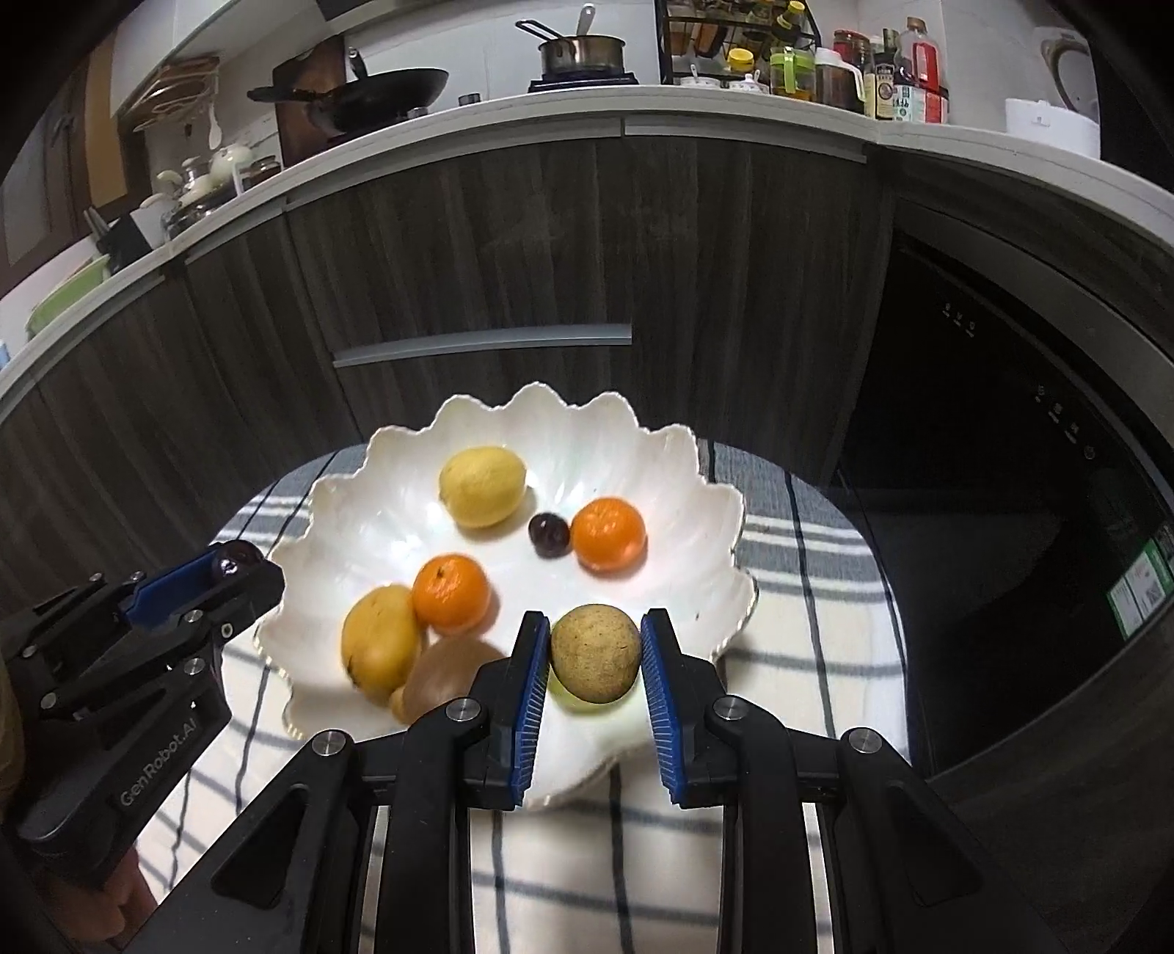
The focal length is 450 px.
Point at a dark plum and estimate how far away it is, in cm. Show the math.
Pixel: (549, 533)
Edges: (548, 512), (550, 558)
Size in the image = sqrt((550 - 548)**2 + (558 - 512)**2) = 46 px
Actual size ~ 3.1 cm
Depth = focal length * actual size / size in the image = 450 * 3.1 / 46 = 30.3 cm
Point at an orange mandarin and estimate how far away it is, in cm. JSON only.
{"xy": [450, 593], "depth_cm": 24.4}
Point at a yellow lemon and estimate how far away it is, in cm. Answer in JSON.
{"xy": [481, 486], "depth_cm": 28.6}
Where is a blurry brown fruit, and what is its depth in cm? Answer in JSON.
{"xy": [448, 673], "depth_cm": 19.0}
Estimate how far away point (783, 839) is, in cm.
4.3
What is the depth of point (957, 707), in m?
0.368
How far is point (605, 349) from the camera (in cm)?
72.2
